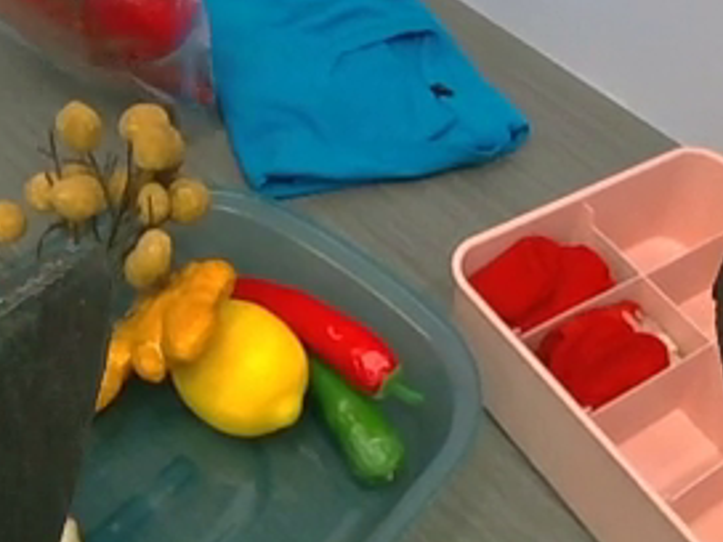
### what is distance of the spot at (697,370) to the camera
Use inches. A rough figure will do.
24 inches

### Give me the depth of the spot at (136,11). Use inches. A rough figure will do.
25 inches

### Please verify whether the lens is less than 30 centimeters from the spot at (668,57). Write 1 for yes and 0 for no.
0

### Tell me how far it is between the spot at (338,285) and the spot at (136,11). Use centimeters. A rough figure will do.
21 centimeters

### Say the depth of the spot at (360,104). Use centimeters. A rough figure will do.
79 centimeters

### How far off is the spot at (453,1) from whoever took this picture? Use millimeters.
933 millimeters

